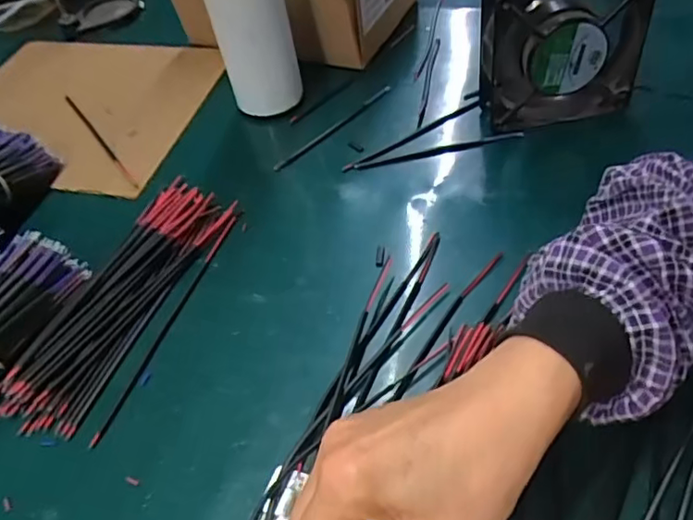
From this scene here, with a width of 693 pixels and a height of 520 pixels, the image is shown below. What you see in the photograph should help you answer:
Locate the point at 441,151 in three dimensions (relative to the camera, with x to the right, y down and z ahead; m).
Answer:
(0.079, -0.090, 0.486)

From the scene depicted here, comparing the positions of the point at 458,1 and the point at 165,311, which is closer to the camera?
the point at 165,311

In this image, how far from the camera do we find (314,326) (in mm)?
392

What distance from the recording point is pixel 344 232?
1.462 ft

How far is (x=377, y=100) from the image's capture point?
0.547 metres

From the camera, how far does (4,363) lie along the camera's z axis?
384 millimetres

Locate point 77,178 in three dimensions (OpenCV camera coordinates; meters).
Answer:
(-0.231, -0.070, 0.524)

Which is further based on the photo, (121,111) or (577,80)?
(121,111)

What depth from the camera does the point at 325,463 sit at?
0.781 feet

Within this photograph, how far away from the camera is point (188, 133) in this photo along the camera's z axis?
0.551m

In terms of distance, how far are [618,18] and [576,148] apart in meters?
0.103

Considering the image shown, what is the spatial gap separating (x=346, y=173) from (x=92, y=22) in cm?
41.0

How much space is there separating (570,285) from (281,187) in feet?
0.892

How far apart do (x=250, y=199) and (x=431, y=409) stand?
0.286 m

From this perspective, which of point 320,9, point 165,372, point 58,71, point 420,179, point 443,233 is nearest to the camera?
point 165,372

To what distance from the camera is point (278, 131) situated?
543mm

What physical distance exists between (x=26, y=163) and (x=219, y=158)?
15.4cm

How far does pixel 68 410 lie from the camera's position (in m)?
0.368

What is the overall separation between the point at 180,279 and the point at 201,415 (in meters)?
0.113

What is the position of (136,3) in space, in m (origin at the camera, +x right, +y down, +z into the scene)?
(-0.247, -0.303, 0.716)

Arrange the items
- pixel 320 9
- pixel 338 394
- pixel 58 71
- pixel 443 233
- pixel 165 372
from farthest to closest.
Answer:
pixel 58 71, pixel 320 9, pixel 443 233, pixel 165 372, pixel 338 394

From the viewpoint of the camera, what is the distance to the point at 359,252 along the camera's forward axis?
0.431 meters
